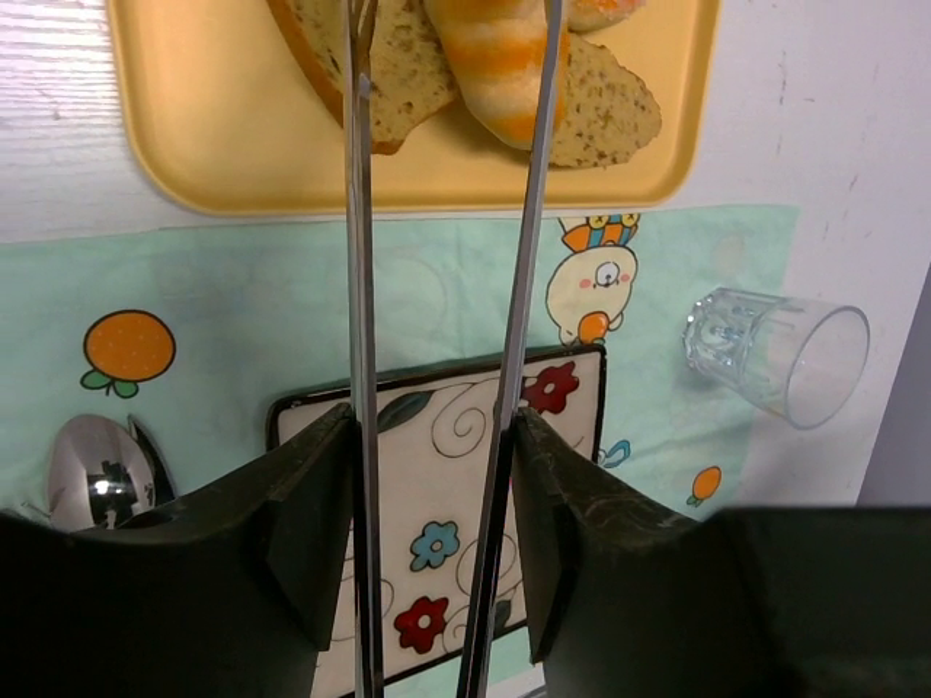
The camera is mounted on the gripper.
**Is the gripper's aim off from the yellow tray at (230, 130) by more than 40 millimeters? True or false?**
true

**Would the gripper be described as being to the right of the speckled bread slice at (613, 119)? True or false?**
false

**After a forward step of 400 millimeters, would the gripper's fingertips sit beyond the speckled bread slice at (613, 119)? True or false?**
true

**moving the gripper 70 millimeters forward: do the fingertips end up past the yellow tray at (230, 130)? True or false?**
false

